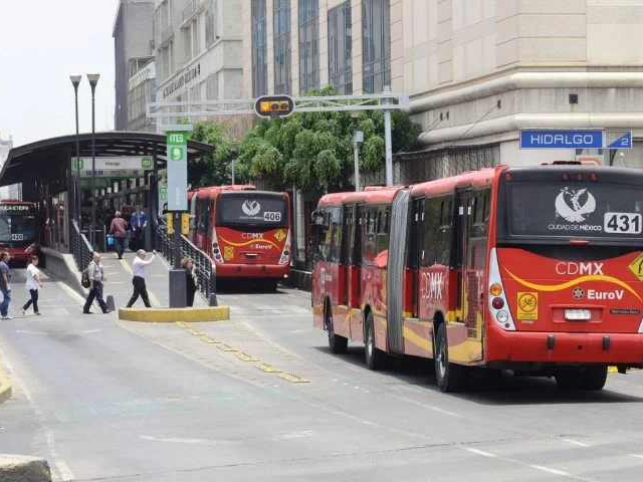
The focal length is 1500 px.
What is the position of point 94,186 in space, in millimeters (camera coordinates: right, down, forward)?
(-9235, -2232, 61462)

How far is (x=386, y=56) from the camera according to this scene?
59.7m

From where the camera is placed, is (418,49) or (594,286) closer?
(594,286)

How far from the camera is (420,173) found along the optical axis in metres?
54.8

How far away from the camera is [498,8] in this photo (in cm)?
4670

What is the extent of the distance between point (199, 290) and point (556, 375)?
82.2 feet

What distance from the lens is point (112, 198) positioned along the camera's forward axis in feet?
248

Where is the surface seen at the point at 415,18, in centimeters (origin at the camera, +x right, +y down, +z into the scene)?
(346, -821, 5542)

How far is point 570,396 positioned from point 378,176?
3870 centimetres

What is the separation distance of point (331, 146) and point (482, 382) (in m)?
35.1

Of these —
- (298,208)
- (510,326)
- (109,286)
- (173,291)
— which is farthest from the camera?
(298,208)

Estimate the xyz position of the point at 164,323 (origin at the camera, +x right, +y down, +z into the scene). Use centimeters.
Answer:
(-396, 209, 3794)

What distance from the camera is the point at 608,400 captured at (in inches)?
835

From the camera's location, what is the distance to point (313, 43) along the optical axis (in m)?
70.6

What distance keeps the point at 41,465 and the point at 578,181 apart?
32.7 ft

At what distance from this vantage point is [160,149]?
6267 cm

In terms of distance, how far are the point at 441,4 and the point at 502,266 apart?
33129 millimetres

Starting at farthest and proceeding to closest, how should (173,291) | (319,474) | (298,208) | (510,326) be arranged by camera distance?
(298,208) > (173,291) > (510,326) > (319,474)

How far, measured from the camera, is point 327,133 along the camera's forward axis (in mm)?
58754

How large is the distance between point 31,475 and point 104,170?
4798 centimetres

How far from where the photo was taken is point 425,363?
1124 inches

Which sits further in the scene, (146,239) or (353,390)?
(146,239)

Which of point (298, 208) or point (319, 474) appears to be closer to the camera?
point (319, 474)
